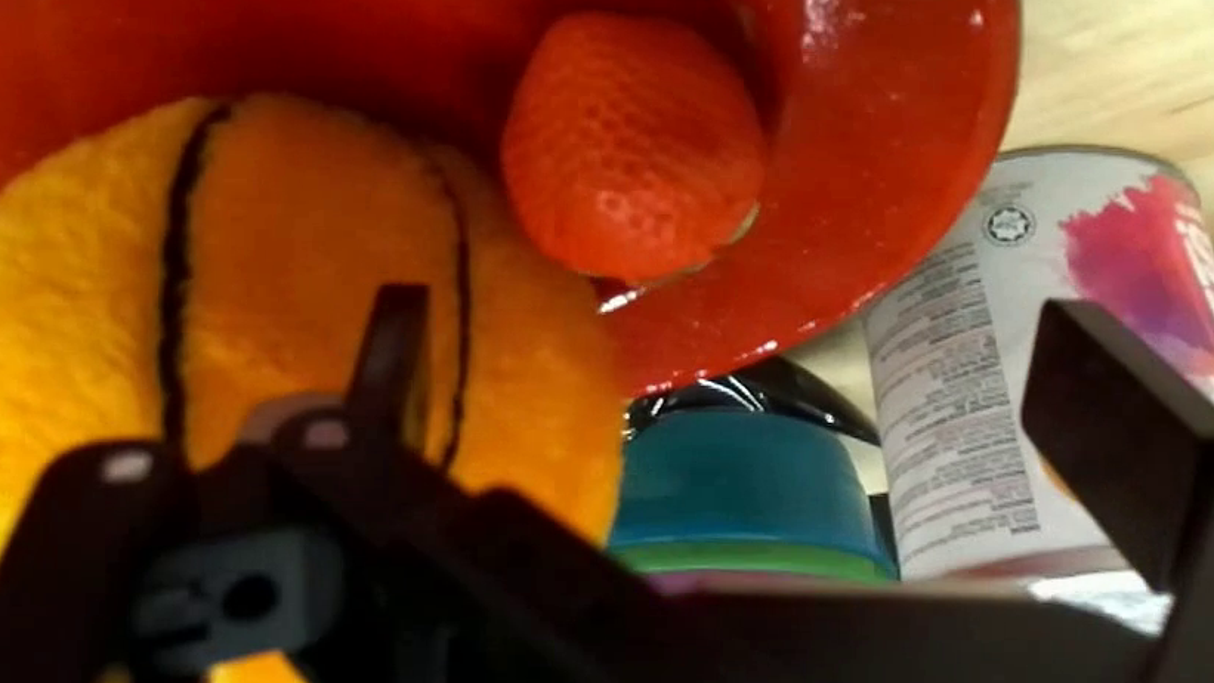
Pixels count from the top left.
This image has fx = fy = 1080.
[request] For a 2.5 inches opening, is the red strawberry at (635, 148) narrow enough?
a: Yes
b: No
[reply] a
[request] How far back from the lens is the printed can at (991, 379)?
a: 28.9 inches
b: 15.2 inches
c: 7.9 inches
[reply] c
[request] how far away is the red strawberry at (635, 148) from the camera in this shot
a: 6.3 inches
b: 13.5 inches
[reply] a
